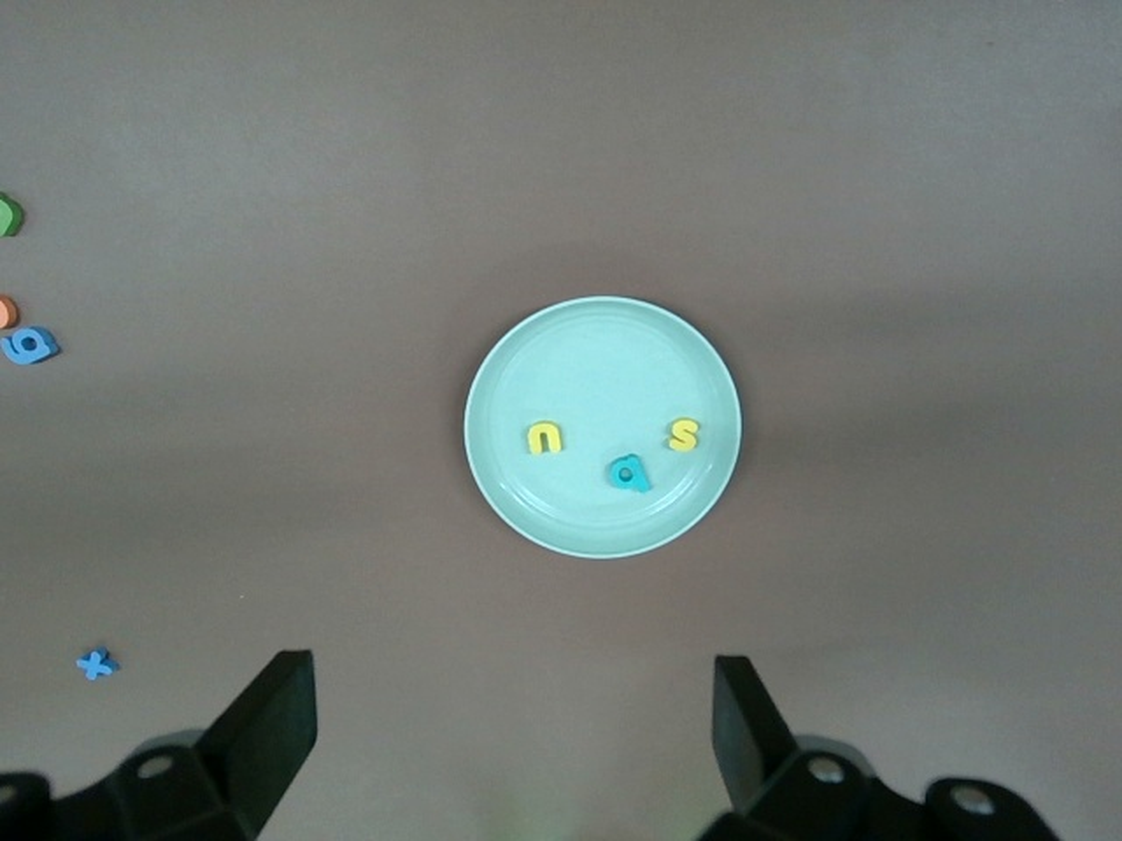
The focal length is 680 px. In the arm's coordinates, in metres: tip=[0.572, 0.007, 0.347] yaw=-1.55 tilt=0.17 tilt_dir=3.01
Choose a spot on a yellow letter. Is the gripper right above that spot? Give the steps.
Yellow letter: at (684, 430)
Where the gripper would land: (557, 373)
Error right in the picture ≈ 0.093 m
Error up in the picture ≈ -0.042 m
Picture right, in the arm's axes = (cos(yaw), sin(yaw)) = (cos(-1.55), sin(-1.55)) = (0.021, -1.000)
Picture up, in the arm's axes = (-sin(yaw), cos(yaw)) = (1.000, 0.021)
Move = error right * picture right + error up * picture up = 0.093 * (0.021, -1.000) + (-0.042) * (1.000, 0.021) = (-0.040, -0.094) m
Target = tip + move = (0.572, 0.007) + (-0.040, -0.094) = (0.532, -0.087) m
Length of the move = sqrt((-0.040)^2 + (-0.094)^2) = 0.102 m
Lined up (within 0.02 m)? 0.102 >= 0.02, so no
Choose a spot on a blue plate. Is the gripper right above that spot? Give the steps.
Blue plate: at (589, 459)
Where the gripper would land: (557, 373)
Error right in the picture ≈ 0.024 m
Error up in the picture ≈ -0.068 m
Picture right, in the arm's axes = (cos(yaw), sin(yaw)) = (cos(-1.55), sin(-1.55)) = (0.021, -1.000)
Picture up, in the arm's axes = (-sin(yaw), cos(yaw)) = (1.000, 0.021)
Move = error right * picture right + error up * picture up = 0.024 * (0.021, -1.000) + (-0.068) * (1.000, 0.021) = (-0.067, -0.025) m
Target = tip + move = (0.572, 0.007) + (-0.067, -0.025) = (0.505, -0.018) m
Length of the move = sqrt((-0.067)^2 + (-0.025)^2) = 0.072 m
Lined up (within 0.02 m)? 0.072 >= 0.02, so no
